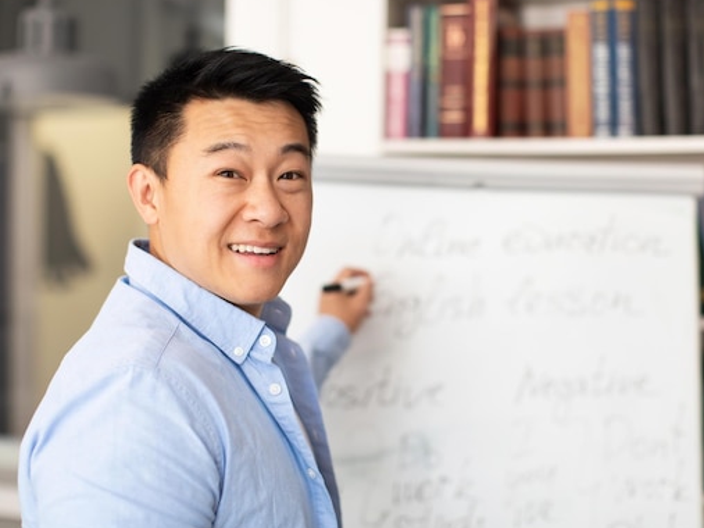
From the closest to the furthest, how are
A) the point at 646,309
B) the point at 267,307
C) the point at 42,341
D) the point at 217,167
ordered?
the point at 217,167
the point at 267,307
the point at 646,309
the point at 42,341

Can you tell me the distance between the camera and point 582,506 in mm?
1893

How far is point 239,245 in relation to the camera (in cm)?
128

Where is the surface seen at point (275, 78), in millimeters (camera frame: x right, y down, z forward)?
(-103, -250, 1286)

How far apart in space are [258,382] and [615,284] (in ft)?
3.16

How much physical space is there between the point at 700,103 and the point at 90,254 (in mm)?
3443

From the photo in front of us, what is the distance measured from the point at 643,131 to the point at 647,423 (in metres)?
0.67

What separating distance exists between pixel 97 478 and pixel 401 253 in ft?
3.56

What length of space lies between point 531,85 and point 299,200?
1064mm

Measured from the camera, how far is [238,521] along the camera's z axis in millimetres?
1140

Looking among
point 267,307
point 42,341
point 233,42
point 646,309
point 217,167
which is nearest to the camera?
point 217,167

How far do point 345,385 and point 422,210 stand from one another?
40cm

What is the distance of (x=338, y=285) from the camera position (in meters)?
1.96

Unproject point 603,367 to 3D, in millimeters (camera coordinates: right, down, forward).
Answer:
(516, 212, 1935)

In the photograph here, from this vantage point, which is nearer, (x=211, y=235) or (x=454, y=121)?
(x=211, y=235)

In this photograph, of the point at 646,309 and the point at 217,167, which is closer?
the point at 217,167

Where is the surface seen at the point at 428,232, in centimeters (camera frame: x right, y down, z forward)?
(16, -7, 200)

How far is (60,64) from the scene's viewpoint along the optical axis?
2539mm

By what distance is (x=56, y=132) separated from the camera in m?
4.90

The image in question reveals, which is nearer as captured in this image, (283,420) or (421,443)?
(283,420)

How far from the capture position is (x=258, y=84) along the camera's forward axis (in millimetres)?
1274

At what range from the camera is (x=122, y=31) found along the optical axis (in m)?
4.52

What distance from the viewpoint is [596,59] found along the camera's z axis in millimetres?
2148
